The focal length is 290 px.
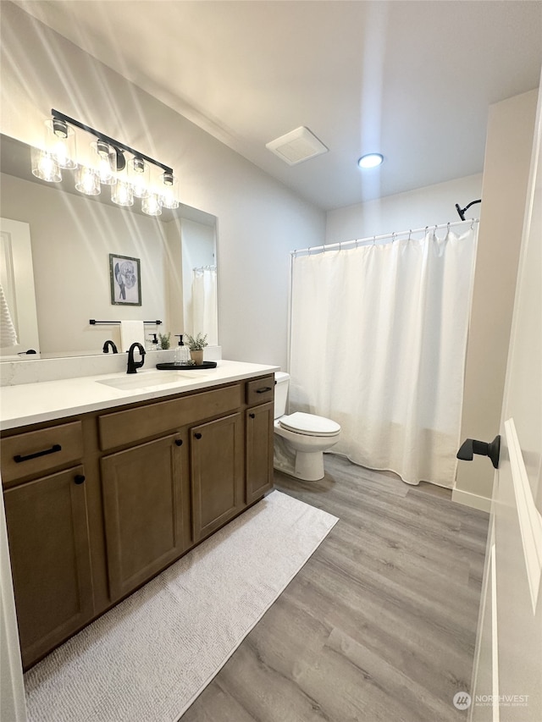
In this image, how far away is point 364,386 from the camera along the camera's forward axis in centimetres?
250

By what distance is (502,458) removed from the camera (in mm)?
614

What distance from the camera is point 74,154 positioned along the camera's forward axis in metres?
1.42

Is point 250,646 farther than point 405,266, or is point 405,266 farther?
point 405,266

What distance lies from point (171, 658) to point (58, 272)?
171cm

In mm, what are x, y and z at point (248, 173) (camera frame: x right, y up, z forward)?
(-178, 1491, 2332)

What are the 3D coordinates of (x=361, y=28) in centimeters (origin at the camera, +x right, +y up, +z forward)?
(40, 149, 131)

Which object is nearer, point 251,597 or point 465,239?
point 251,597

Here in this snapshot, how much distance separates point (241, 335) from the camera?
2404 mm

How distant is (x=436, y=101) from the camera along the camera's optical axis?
5.58ft

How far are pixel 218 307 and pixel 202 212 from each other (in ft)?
2.15

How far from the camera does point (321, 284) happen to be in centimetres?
268

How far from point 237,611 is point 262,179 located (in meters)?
2.84

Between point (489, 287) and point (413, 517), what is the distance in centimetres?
152

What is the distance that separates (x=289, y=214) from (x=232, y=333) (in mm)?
1330

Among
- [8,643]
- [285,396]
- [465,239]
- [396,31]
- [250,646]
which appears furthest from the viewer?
[285,396]

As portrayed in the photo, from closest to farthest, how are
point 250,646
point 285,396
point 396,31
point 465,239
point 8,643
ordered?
1. point 8,643
2. point 250,646
3. point 396,31
4. point 465,239
5. point 285,396

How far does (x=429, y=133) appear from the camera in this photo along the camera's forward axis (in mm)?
1957

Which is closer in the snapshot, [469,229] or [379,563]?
[379,563]

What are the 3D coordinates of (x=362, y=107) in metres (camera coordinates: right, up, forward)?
(0.54, 1.52, 1.75)

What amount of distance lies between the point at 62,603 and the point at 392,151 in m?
3.10

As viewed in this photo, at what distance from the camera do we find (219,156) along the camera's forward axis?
2107 millimetres

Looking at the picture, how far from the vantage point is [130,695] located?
97 centimetres
